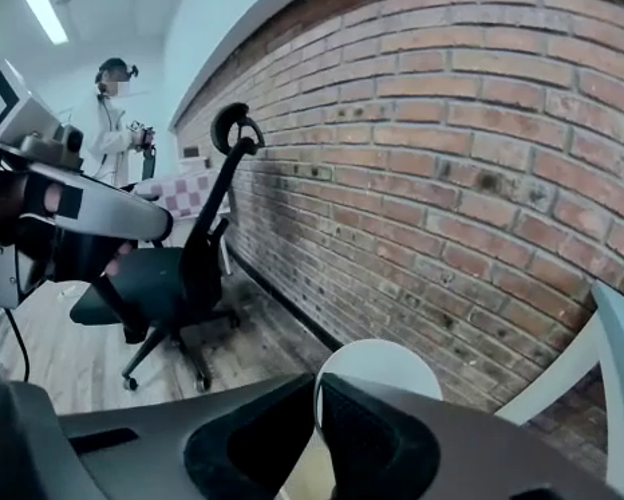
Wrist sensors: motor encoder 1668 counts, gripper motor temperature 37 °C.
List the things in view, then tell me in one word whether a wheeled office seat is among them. Yes
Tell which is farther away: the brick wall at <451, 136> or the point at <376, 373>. Looking at the brick wall at <451, 136> and the point at <376, 373>, the one further back is the brick wall.
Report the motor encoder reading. 1668 counts
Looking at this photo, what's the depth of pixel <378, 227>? Pixel <378, 227> sits 54.2cm from the camera.
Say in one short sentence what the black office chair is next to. The black office chair is next to the brick wall.
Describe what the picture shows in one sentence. A wide-angle view from a gripper shows a room with a brick wall, a black office chair, a table with a checked cloth, a round white object near the jaws, and a person in light clothing standing in the background.
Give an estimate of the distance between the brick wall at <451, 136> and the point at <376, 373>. The real-world distance between the brick wall at <451, 136> and the point at <376, 373> is approximately 45.7cm.
